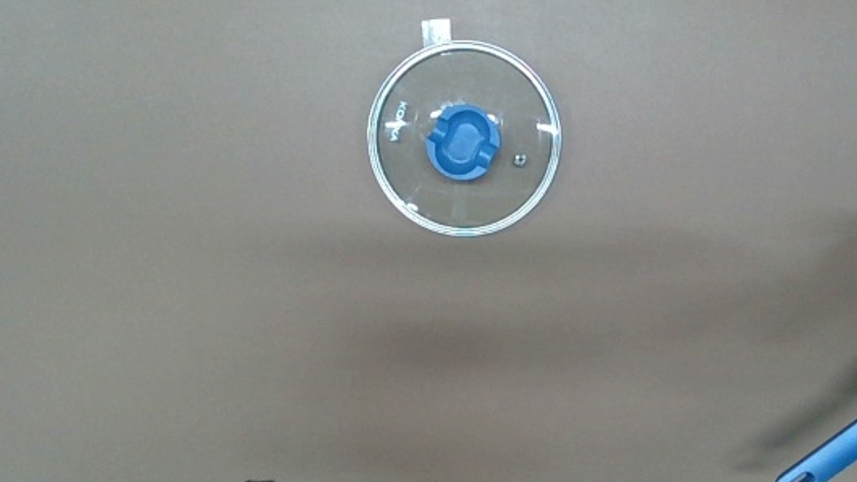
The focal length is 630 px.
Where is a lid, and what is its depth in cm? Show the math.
Position in the image: (464, 139)
Edge pixels: (377, 94), (550, 181)
Size in the image = √((550 - 377)² + (181 - 94)²) = 194 px
Actual size ≈ 17.2 cm
Depth = focal length × actual size / size in the image = 630 × 17.2 / 194 = 55.9 cm
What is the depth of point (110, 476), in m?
0.633
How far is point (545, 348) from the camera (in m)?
0.611
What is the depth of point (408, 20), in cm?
53.7
